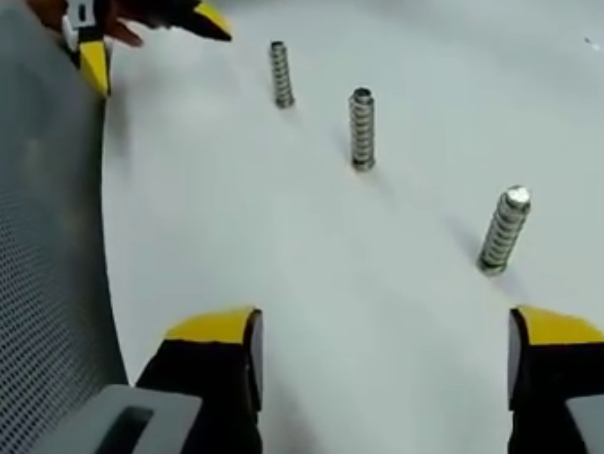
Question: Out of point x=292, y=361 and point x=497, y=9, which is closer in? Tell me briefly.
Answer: Point x=292, y=361, it seems.

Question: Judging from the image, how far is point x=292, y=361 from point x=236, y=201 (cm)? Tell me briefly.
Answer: Straight line: 11.6 cm.

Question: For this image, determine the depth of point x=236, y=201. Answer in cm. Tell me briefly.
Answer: Its depth is about 24.9 cm.

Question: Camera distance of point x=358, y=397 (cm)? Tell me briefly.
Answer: Point x=358, y=397 sits about 15.9 cm away.

